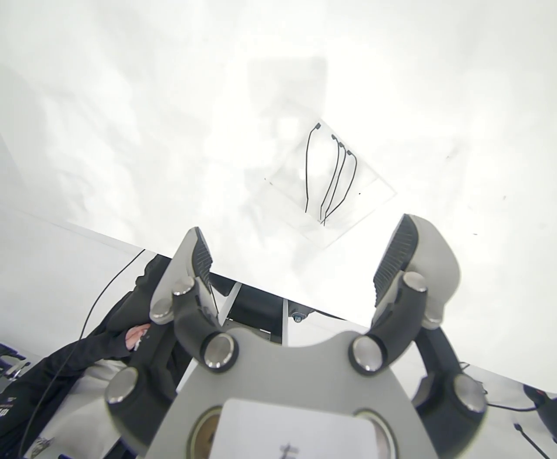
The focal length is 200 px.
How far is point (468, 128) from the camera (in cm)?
16.5
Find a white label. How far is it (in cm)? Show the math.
Position in the image: (252, 429)
Endpoints: (217, 429), (374, 429)
Size in the image = 374 − 217 = 157 px
Real size ≈ 3.5 cm
Depth = focal length × real size / size in the image = 200 × 3.5 / 157 = 4.5 cm
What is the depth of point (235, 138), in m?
0.195
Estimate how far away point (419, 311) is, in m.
0.068
